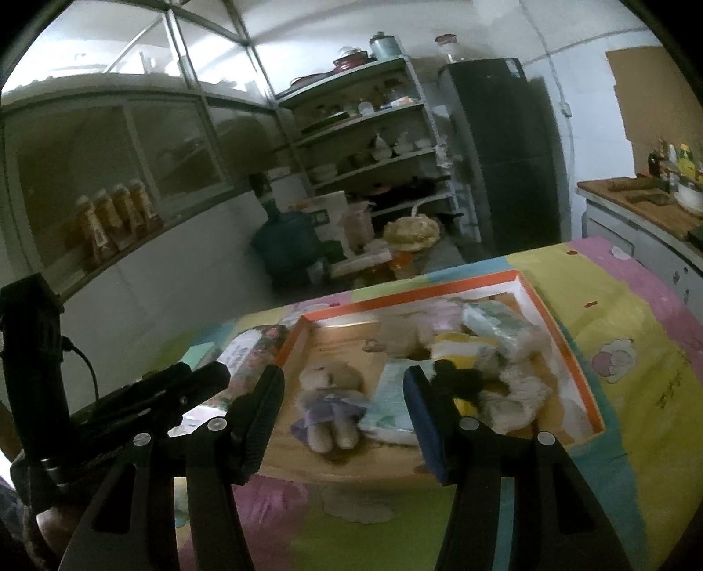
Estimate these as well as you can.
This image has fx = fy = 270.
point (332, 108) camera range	177 cm
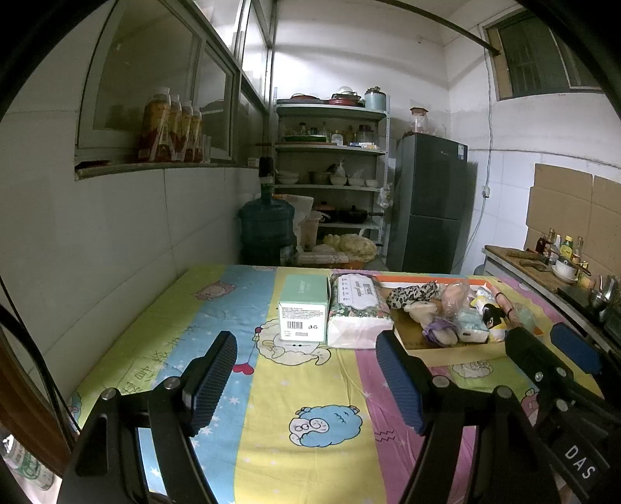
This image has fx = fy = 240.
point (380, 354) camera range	11 cm
